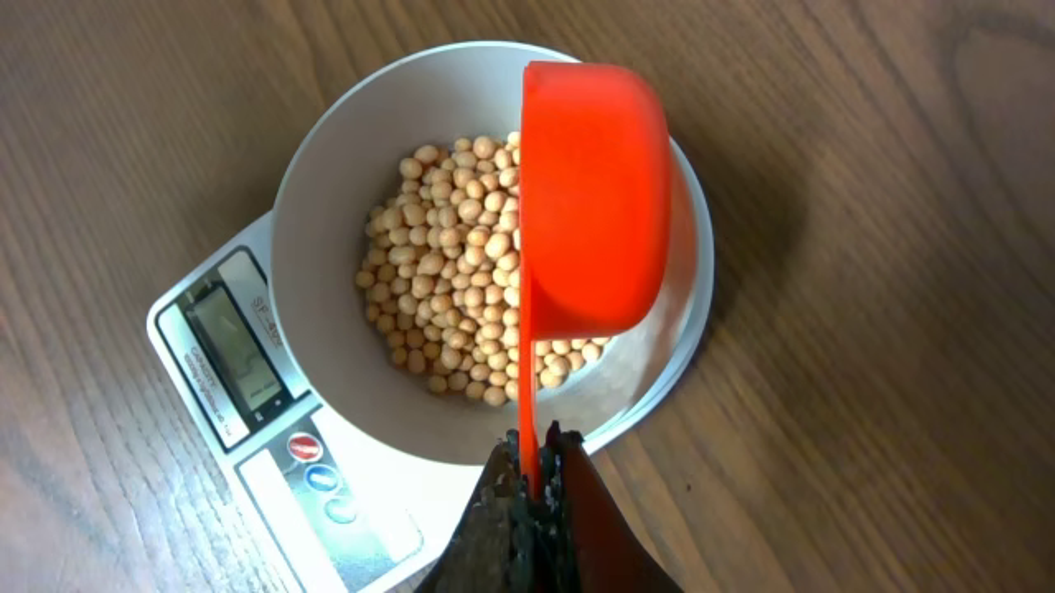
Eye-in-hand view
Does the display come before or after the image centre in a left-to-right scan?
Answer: before
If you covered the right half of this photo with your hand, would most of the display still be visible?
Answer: yes
